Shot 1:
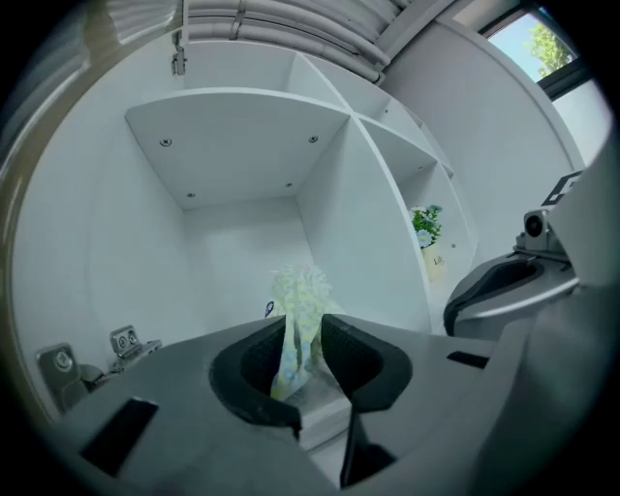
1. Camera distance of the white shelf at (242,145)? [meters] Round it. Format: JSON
{"estimate_m": 0.18}
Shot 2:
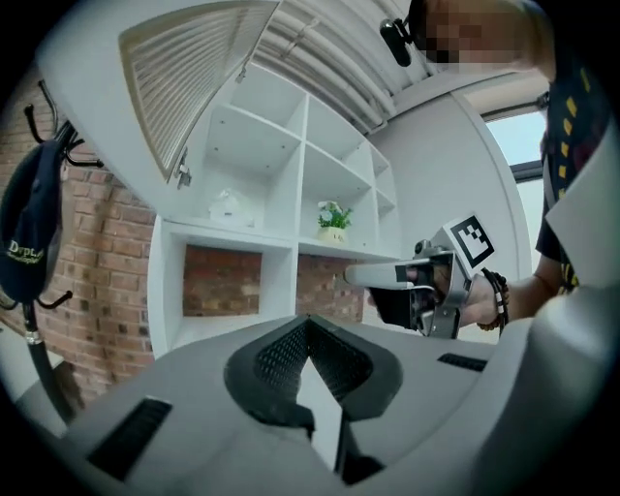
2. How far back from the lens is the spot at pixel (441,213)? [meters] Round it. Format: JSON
{"estimate_m": 0.84}
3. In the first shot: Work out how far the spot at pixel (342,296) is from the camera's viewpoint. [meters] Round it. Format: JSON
{"estimate_m": 0.28}
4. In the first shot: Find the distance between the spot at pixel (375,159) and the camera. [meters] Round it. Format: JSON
{"estimate_m": 0.16}
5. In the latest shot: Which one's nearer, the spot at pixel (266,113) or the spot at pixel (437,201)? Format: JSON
{"estimate": "spot at pixel (266,113)"}
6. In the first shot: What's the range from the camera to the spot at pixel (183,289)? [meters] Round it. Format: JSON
{"estimate_m": 0.17}
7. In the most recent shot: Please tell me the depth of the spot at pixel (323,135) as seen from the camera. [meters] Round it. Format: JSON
{"estimate_m": 0.68}
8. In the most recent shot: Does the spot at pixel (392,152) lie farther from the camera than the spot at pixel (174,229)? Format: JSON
{"estimate": true}
